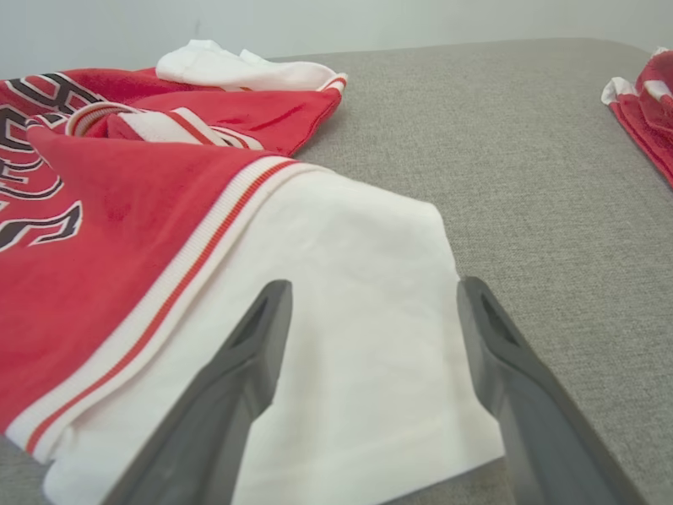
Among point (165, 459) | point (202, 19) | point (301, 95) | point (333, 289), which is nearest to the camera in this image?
point (165, 459)

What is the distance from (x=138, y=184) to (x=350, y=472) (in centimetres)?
12.7

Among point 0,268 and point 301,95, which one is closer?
point 0,268

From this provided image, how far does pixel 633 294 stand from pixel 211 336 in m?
0.155

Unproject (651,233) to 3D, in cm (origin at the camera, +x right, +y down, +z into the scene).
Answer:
(13.9, -0.9, 16.7)

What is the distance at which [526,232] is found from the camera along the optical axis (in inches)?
6.85

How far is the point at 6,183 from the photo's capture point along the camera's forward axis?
8.89 inches

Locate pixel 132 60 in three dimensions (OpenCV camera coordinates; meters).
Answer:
(-0.261, -0.247, 0.583)

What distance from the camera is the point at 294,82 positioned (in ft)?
0.862

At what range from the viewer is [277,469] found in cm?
12.0

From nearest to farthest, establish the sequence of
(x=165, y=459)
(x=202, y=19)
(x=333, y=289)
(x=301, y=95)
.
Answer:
(x=165, y=459) < (x=333, y=289) < (x=301, y=95) < (x=202, y=19)

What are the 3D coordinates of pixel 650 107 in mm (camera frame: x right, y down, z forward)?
(179, -84, 219)

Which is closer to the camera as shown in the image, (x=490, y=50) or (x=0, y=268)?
(x=0, y=268)

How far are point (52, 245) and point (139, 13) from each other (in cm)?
47.8

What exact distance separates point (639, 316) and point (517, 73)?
0.229 meters

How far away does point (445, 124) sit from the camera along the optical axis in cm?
24.7

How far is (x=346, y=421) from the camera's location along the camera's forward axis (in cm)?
12.5

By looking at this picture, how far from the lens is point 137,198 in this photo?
16.6 centimetres

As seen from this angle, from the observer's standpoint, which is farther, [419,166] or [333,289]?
[419,166]

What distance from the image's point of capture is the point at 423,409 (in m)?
0.124

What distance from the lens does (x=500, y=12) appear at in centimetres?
53.0

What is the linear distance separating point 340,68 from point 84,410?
299 mm

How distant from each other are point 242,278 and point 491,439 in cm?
9.5
